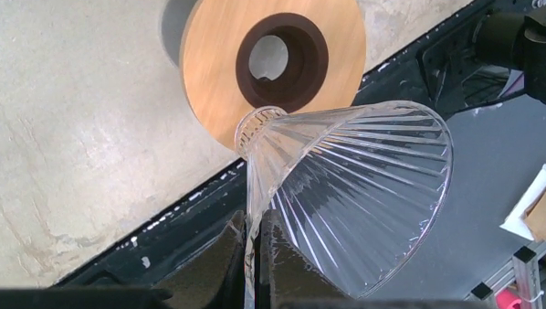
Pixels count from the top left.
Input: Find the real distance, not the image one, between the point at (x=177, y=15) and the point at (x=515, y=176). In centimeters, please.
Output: 58.1 cm
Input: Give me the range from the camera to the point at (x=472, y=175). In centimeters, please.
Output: 58.2 cm
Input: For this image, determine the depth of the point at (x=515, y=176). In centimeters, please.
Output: 62.7 cm
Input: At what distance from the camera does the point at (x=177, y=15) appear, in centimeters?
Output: 33.3 cm
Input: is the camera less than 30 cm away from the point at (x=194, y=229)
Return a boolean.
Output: false
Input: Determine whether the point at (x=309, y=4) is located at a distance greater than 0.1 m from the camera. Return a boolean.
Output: true
